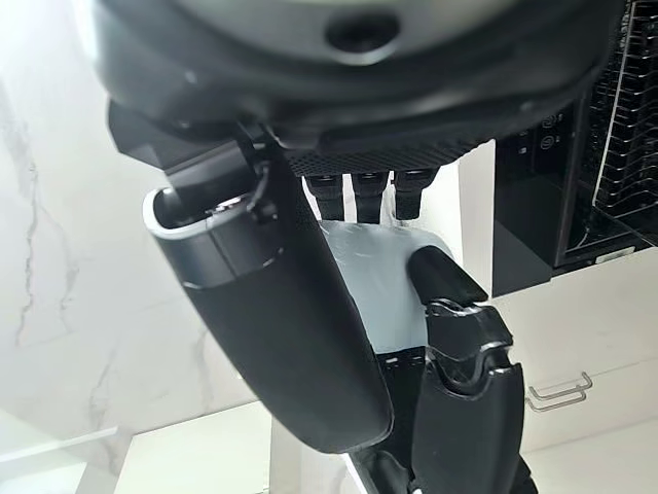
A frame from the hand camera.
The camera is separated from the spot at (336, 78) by 0.04 meters.
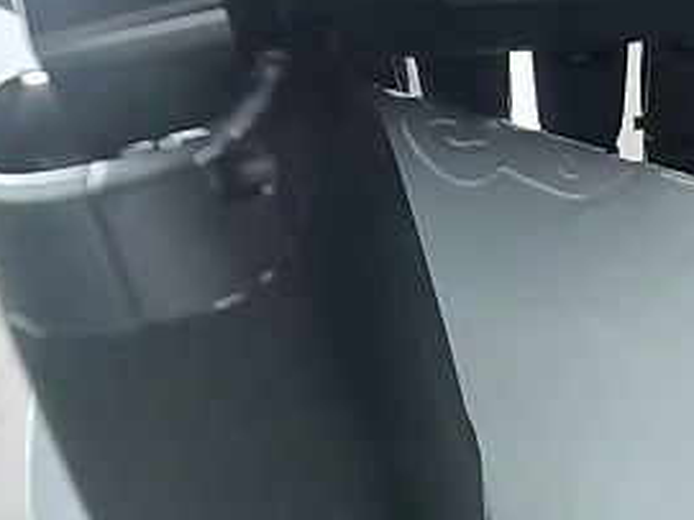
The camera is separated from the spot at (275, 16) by 0.06 meters.
